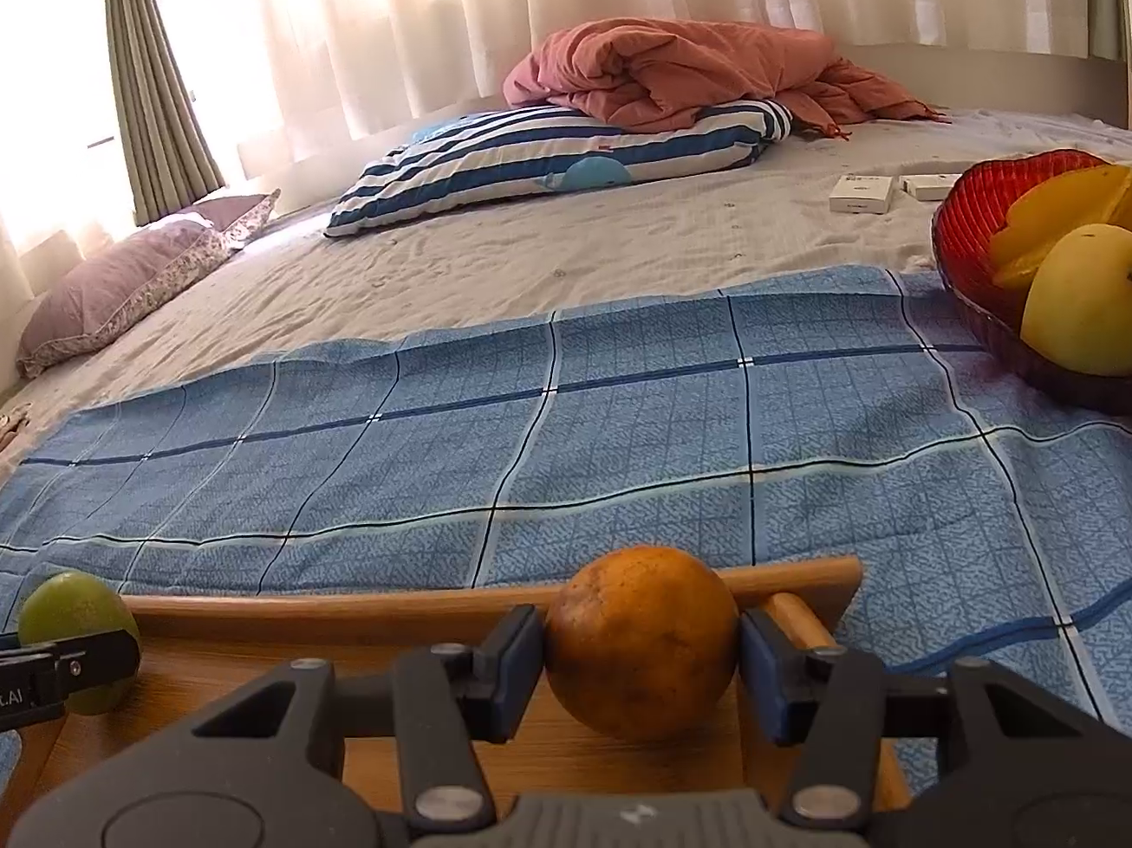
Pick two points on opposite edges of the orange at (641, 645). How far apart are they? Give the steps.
True size ~ 4.1 cm
Endpoints: (641, 546), (641, 740)
Size in pixels = 740 - 546 = 194 px
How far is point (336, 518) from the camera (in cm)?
28.1
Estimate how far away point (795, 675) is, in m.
0.096
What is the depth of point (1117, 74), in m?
1.008
